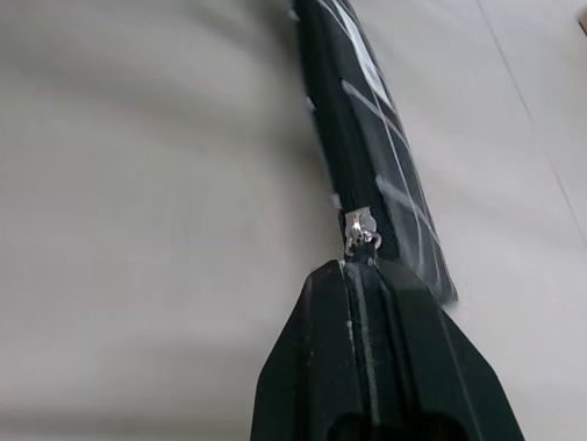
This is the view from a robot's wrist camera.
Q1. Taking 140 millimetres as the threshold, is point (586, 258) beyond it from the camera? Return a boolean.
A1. true

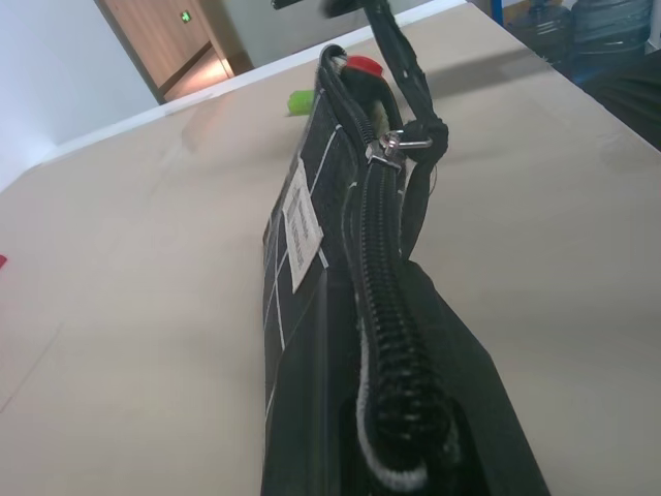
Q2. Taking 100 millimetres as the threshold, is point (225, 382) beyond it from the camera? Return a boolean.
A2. true

